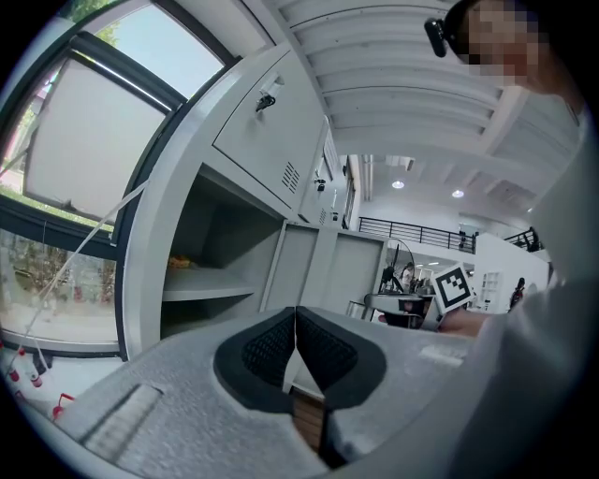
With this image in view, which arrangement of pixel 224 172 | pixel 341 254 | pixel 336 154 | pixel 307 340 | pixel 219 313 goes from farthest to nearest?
pixel 336 154 → pixel 219 313 → pixel 341 254 → pixel 224 172 → pixel 307 340

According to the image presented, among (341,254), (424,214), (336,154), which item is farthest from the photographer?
(424,214)

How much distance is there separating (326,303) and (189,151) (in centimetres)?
38.5

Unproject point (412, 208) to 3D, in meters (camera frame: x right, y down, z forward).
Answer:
(4.821, -1.266, 4.968)

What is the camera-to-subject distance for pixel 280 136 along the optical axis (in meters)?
0.284

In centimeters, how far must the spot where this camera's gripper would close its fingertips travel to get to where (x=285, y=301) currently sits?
27.2

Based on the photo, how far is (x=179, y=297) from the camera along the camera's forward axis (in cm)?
19.6

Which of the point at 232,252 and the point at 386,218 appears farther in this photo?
the point at 386,218

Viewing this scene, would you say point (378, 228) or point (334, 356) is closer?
point (334, 356)

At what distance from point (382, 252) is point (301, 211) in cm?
25.1

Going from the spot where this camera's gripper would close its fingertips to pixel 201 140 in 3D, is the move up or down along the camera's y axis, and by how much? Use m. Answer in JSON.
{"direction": "up", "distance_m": 0.189}

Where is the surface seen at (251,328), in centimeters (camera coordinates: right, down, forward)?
(-2.7, 5.2, 7.0)

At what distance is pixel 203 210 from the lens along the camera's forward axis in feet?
1.688

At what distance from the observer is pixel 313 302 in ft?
1.074

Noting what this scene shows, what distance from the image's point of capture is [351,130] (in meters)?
1.434

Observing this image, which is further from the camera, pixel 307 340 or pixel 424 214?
pixel 424 214

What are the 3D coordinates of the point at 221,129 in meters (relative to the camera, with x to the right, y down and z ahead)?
(-0.118, -0.167, 0.169)

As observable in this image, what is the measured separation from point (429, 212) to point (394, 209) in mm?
1514

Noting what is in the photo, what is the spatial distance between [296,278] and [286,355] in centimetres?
27.3

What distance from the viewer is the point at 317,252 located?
34.6cm

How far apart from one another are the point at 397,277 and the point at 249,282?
1627 mm

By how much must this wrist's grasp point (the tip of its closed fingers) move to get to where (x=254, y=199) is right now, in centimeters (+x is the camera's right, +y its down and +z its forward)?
(-9.8, -13.2, 16.6)

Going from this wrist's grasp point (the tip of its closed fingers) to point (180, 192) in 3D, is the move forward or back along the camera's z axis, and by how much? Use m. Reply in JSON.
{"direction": "forward", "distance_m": 0.036}

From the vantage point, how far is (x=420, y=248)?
16.107 feet

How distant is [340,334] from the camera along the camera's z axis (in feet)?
0.215

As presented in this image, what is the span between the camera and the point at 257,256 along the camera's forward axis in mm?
410

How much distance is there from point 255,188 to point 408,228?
681.2cm
